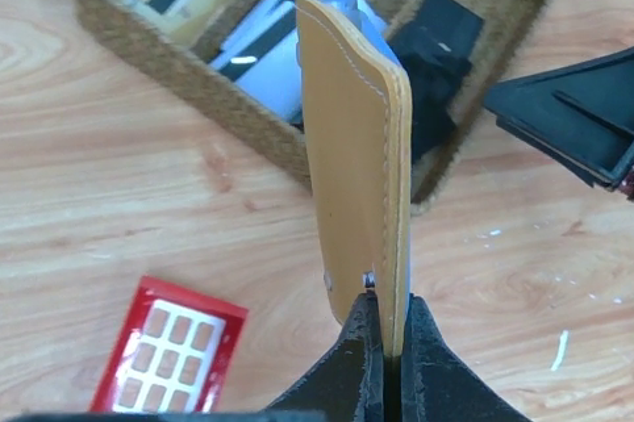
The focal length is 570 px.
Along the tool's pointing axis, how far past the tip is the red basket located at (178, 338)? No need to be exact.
0.09 metres
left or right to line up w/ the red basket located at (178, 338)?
left
